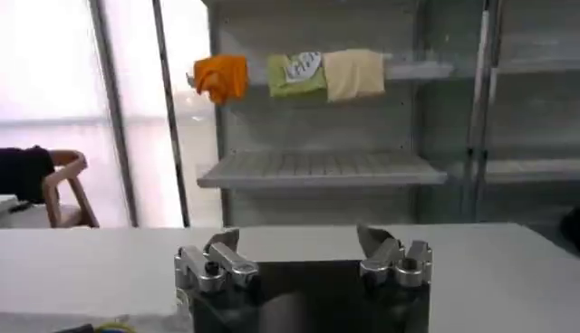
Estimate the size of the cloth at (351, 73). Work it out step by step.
Physical size ≈ 18.7 cm
Edge pixels: (327, 77), (383, 69)
Apparent size = √((383 − 327)² + (77 − 69)²) = 57 px
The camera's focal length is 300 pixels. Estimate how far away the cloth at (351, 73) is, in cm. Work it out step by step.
Distance from the camera = focal length × physical size / apparent size = 300 × 18.7 / 57 = 98.4 cm
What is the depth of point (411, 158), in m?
1.25
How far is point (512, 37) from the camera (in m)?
1.10
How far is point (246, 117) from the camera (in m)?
1.43
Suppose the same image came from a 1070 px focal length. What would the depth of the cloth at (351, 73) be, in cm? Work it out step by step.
Distance from the camera = focal length × physical size / apparent size = 1070 × 18.7 / 57 = 351.0 cm
